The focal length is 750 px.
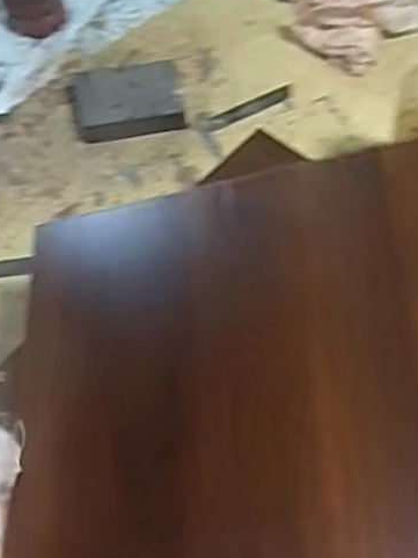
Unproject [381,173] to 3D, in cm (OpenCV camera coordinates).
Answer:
(11.2, -6.8, 48.6)

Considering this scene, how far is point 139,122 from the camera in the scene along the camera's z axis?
29.22 inches

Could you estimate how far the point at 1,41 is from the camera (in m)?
0.87

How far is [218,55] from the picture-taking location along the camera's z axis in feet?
2.65

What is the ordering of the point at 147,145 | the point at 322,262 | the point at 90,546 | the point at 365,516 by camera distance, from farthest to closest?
the point at 147,145, the point at 322,262, the point at 90,546, the point at 365,516

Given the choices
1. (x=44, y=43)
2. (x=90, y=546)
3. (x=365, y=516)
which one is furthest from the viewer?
(x=44, y=43)

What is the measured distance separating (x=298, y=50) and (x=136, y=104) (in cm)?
18.9

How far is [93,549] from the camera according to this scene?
16.73 inches

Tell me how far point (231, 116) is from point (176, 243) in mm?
280

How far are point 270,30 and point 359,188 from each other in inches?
15.33

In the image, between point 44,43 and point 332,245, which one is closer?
point 332,245

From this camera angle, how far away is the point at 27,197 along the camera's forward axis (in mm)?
722

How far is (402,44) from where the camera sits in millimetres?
784

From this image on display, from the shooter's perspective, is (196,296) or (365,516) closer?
(365,516)

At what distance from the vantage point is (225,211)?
0.52 meters

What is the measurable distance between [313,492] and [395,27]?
0.55 metres

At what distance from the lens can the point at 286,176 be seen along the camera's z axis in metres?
0.51

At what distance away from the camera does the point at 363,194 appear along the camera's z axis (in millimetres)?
487

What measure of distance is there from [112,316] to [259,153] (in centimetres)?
19.6

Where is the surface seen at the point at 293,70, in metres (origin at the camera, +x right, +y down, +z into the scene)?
(0.088, -0.215, 0.791)

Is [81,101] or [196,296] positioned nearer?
[196,296]

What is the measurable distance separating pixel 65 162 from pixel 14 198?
2.35 inches

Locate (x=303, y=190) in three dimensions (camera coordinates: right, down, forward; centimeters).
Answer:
(6.4, -5.9, 50.5)
